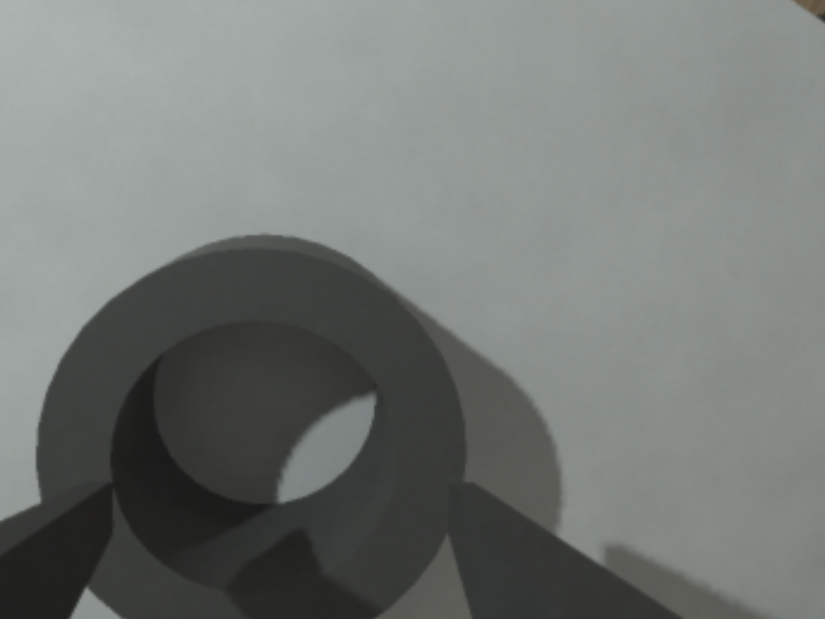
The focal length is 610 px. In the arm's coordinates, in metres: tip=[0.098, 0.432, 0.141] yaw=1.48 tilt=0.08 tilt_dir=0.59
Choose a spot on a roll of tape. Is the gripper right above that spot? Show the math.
Roll of tape: at (224, 545)
Where the gripper would land: (287, 401)
Error right in the picture ~ -0.019 m
Error up in the picture ~ -0.035 m
Picture right, in the arm's axes = (cos(yaw), sin(yaw)) = (cos(1.48), sin(1.48)) = (0.091, 0.996)
Picture up, in the arm's axes = (-sin(yaw), cos(yaw)) = (-0.996, 0.091)
Move = error right * picture right + error up * picture up = -0.019 * (0.091, 0.996) + (-0.035) * (-0.996, 0.091) = (0.033, -0.022) m
Target = tip + move = (0.098, 0.432) + (0.033, -0.022) = (0.131, 0.410) m
Length of the move = sqrt(0.033**2 + (-0.022)**2) = 0.040 m
Lined up (within 0.02 m)? 0.040 >= 0.02, so no
